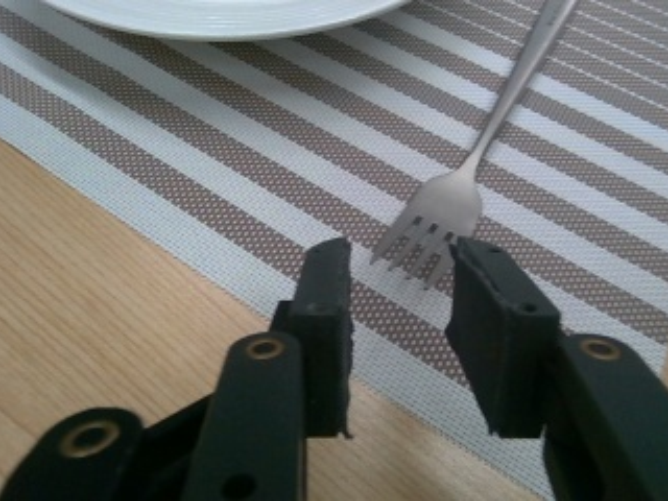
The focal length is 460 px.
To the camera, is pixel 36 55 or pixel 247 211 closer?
pixel 247 211

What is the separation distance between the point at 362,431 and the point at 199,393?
47 mm

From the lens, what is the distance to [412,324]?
0.456 ft

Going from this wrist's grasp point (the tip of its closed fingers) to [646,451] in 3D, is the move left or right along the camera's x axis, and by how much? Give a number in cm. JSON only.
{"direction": "right", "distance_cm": 1.9}

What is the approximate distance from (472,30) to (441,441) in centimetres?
17.4

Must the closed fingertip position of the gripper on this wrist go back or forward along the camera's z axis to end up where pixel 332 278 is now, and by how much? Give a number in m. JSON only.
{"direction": "back", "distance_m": 0.028}

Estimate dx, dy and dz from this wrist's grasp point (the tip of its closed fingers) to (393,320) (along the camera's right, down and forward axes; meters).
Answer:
(0.003, 0.015, 0.028)

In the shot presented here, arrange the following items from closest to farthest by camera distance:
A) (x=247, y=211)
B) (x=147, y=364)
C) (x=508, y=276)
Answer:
1. (x=508, y=276)
2. (x=147, y=364)
3. (x=247, y=211)

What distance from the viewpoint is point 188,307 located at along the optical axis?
5.62 inches

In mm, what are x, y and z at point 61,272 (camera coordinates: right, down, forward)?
(-86, 7, 149)

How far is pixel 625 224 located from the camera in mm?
154

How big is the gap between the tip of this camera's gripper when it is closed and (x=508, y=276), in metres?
0.034

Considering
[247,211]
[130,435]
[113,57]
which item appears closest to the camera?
[130,435]

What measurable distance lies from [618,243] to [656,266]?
0.014 metres

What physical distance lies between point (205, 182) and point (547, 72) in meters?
0.149

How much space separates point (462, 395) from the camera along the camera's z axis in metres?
0.129

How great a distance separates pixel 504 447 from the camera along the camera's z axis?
123 millimetres

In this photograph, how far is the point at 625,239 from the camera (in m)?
0.151

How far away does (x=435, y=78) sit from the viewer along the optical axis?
186 mm

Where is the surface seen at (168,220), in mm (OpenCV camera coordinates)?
(-56, -10, 157)

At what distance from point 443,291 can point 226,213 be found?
0.077 meters

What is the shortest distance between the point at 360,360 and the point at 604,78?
16.0cm

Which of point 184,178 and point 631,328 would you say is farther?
point 184,178

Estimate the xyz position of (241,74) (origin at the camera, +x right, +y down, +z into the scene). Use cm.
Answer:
(-3.8, -7.2, 18.8)

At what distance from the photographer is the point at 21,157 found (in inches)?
6.68

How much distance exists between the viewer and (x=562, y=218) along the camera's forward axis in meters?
0.156

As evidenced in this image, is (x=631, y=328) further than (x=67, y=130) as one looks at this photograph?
No
